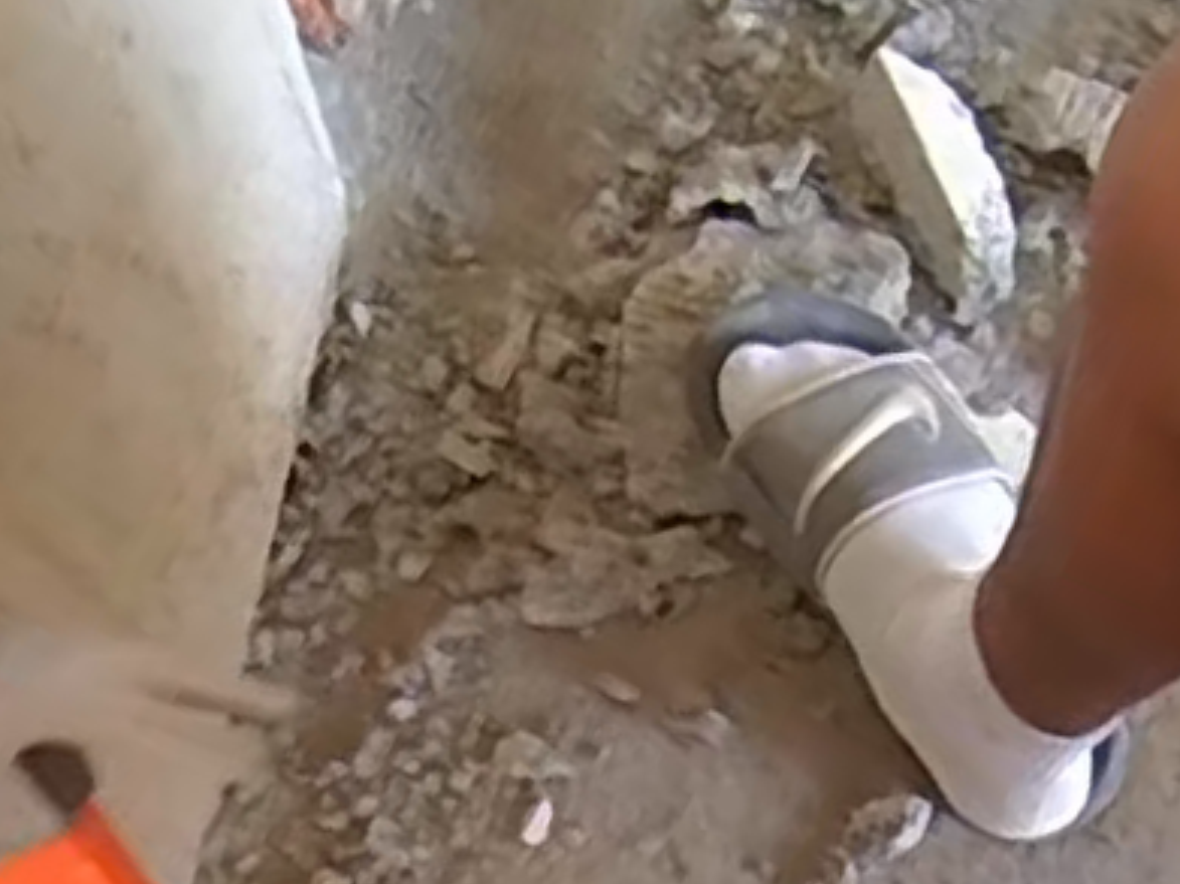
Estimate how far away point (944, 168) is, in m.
0.849
